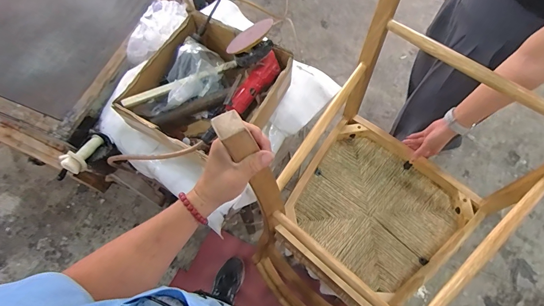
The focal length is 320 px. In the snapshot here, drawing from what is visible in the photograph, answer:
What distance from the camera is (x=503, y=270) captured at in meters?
1.296

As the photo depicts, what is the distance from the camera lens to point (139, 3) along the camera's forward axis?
3.302ft

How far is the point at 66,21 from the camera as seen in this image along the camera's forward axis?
0.987 metres

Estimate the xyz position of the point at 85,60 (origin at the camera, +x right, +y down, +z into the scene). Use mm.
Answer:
(-530, -261, 915)

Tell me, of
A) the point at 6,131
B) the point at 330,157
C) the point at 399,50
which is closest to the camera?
the point at 330,157

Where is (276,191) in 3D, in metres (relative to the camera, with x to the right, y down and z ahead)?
(0.008, 0.070, 0.587)

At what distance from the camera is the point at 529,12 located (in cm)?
58.6

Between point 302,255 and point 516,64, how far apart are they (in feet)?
2.012

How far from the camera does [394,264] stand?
81.1 cm

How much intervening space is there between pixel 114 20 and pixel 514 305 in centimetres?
173.9

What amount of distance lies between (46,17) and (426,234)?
1258 millimetres

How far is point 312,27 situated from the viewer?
1.869 meters

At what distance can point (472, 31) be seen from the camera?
71.5 centimetres

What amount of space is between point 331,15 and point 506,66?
1.437 metres

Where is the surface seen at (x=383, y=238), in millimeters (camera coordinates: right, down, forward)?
(292, 224, 846)

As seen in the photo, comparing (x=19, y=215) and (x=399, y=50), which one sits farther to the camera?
(x=399, y=50)

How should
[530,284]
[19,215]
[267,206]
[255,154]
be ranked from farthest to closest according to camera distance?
[19,215], [530,284], [267,206], [255,154]

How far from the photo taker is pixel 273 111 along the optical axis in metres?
0.807

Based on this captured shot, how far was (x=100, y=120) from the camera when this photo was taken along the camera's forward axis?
2.808ft

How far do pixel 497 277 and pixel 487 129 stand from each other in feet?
2.226

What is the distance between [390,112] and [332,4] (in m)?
0.794

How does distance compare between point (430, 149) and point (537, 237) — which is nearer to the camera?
point (430, 149)

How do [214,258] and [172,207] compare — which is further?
[214,258]
